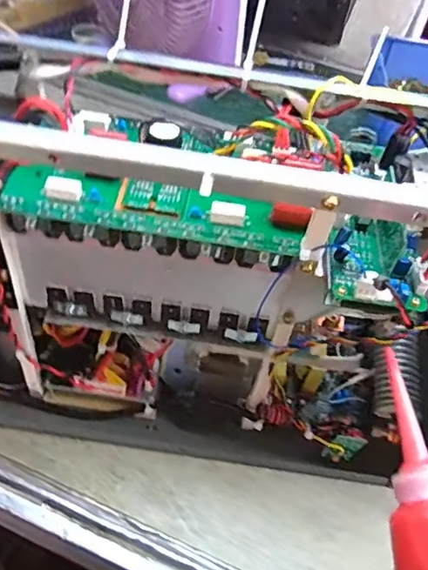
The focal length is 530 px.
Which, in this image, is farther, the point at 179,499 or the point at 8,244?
the point at 179,499

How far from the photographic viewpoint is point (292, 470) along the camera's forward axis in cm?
50.4

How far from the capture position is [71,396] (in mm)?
517

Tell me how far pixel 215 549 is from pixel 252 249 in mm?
274

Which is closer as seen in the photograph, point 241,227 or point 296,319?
point 241,227

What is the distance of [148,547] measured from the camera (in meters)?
0.447

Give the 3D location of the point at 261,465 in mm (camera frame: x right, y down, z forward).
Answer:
(46, 178, 507)

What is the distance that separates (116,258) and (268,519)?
0.307m

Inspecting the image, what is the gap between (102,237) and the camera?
0.368 meters

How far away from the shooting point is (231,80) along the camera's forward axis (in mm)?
405

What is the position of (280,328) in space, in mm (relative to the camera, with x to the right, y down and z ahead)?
(51, 36, 417)

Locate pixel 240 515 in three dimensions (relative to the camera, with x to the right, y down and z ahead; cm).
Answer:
(2.4, 21.6, 47.6)

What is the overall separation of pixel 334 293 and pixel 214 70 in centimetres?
18.8

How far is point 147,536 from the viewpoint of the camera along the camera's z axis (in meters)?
0.451

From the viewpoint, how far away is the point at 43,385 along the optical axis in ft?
1.678

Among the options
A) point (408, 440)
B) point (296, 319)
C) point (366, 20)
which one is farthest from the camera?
point (366, 20)

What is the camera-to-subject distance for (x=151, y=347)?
0.453m

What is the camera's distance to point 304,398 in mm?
534

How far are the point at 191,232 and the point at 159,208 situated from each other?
2.9 cm

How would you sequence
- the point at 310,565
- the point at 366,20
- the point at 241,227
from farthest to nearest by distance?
1. the point at 366,20
2. the point at 310,565
3. the point at 241,227

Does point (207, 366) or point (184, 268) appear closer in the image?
point (207, 366)

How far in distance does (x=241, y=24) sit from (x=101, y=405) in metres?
0.669

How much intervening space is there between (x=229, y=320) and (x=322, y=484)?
202 millimetres
